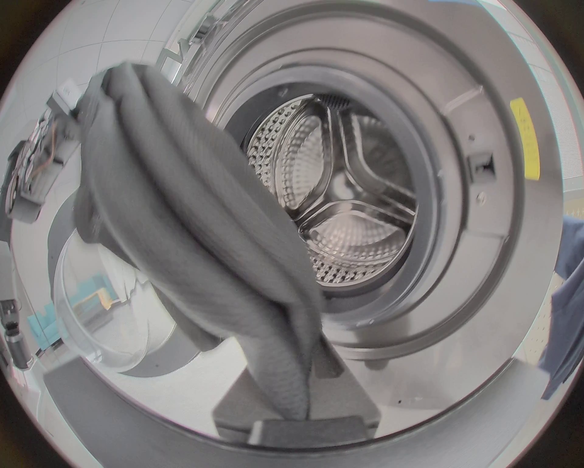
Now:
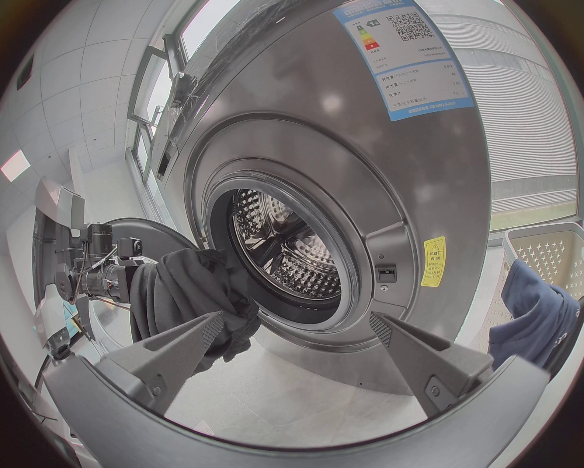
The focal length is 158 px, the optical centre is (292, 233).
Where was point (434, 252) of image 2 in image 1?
moved
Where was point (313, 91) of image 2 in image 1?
out of view
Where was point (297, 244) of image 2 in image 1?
[312, 232]
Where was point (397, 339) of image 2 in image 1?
on the gripper
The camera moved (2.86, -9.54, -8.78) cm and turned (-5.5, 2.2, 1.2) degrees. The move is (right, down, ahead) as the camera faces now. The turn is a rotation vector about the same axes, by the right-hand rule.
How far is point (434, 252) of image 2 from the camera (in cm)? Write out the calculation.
Same point in image 1: it moved, so can't triangulate
Depth by eye ≈ 10.6 cm
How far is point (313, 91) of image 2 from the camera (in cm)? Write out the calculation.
Same point in image 1: out of view, so can't triangulate
Depth by eye ≈ 9.9 cm
